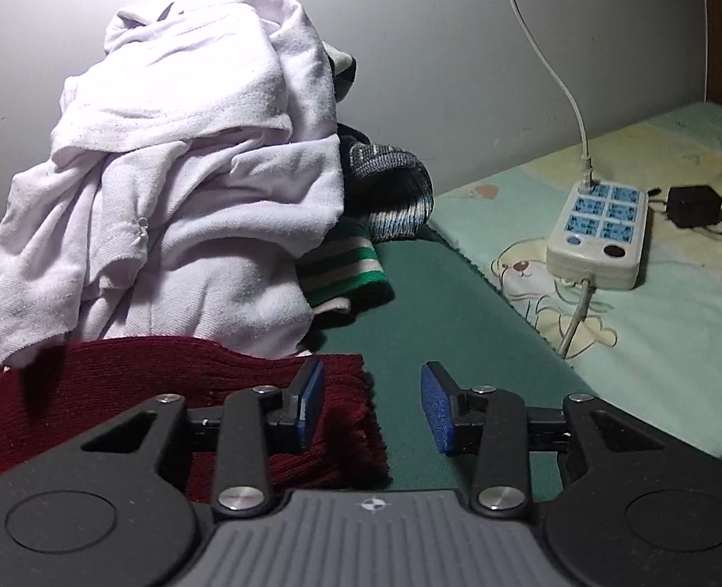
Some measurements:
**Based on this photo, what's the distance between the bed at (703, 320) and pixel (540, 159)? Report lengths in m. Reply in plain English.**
0.367 metres or so.

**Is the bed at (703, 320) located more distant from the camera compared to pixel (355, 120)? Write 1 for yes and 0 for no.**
0

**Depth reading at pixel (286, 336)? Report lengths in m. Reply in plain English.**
Around 0.215 metres.

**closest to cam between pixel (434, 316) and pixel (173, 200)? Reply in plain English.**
That would be pixel (173, 200).

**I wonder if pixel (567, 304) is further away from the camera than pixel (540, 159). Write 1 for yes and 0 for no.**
0

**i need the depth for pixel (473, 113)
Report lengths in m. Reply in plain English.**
Around 0.554 metres.

